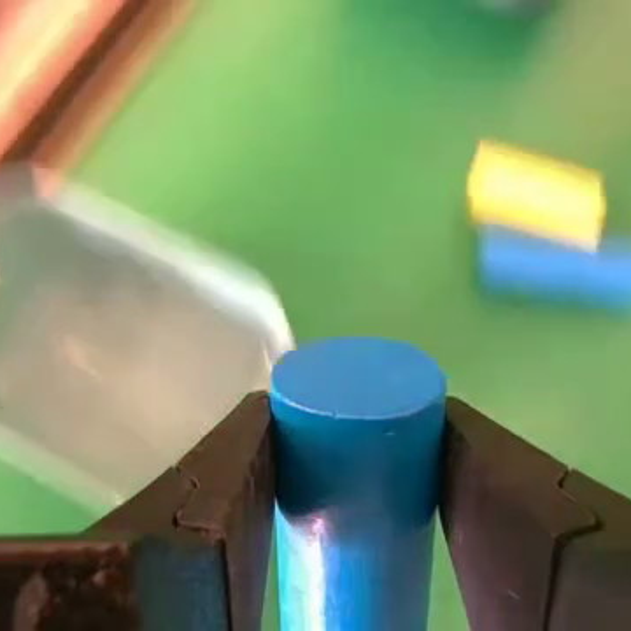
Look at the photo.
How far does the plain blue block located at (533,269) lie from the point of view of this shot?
0.271 m
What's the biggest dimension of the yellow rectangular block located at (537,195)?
0.066 m
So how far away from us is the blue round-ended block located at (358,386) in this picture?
0.089 m
